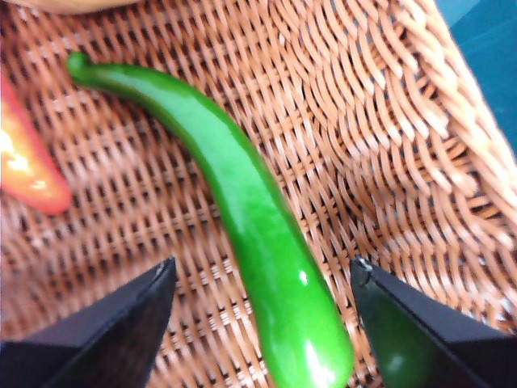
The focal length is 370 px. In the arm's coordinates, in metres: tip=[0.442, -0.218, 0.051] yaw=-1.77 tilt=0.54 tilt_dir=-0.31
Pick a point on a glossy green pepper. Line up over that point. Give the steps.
Glossy green pepper: pixel (250, 218)
Going straight down, the gripper lands at: (264, 268)
Error right in the picture ~ -0.006 m
Error up in the picture ~ 0.017 m
Picture right, in the arm's axes = (cos(yaw), sin(yaw)) = (cos(-1.77), sin(-1.77)) = (-0.198, -0.980)
Picture up, in the arm's axes = (-sin(yaw), cos(yaw)) = (0.980, -0.198)
Move = error right * picture right + error up * picture up = -0.006 * (-0.198, -0.980) + 0.017 * (0.980, -0.198) = (0.018, 0.003) m
New position = tip + move = (0.442, -0.218) + (0.018, 0.003) = (0.460, -0.215) m
Length of the move = sqrt(0.018**2 + 0.003**2) = 0.018 m
Lined up before the move (within 0.02 m)? 0.018 < 0.02, so yes
